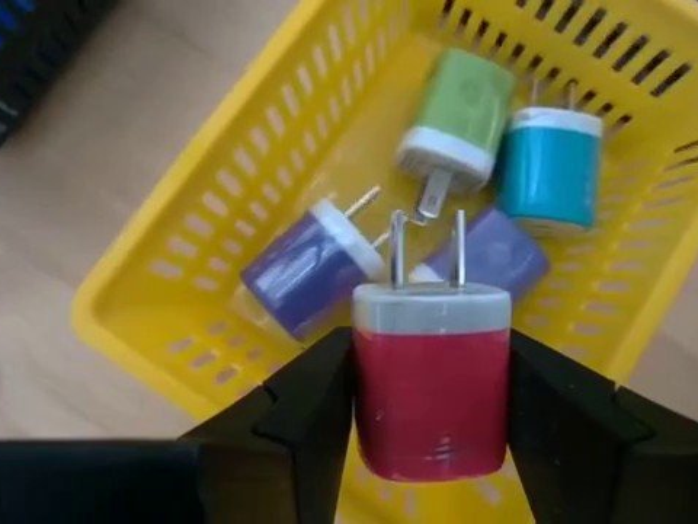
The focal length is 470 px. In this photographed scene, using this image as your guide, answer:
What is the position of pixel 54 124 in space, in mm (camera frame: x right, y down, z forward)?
(-108, -50, 178)

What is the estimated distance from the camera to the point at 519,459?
0.088 metres

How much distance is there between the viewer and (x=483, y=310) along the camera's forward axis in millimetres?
86

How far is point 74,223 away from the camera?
17.3cm

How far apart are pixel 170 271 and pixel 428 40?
4.84 inches

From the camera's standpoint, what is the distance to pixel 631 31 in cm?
12.8

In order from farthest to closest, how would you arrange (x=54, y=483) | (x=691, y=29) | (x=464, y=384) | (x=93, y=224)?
(x=93, y=224)
(x=691, y=29)
(x=464, y=384)
(x=54, y=483)

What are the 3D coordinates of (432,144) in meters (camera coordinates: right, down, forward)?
(0.026, -0.036, 0.143)

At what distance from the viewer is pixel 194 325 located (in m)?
0.137

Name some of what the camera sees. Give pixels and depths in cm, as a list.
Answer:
- red plug (431, 366): 8.6 cm
- yellow tray (201, 312): 14.6 cm

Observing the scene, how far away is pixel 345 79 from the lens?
0.499 ft

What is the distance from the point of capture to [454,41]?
0.172m

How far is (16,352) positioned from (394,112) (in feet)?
0.516

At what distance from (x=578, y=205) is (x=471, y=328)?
0.080 meters

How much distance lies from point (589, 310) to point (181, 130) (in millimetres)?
152

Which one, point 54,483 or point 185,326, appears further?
point 185,326

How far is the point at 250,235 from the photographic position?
6.05 inches

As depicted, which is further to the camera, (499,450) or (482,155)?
(482,155)
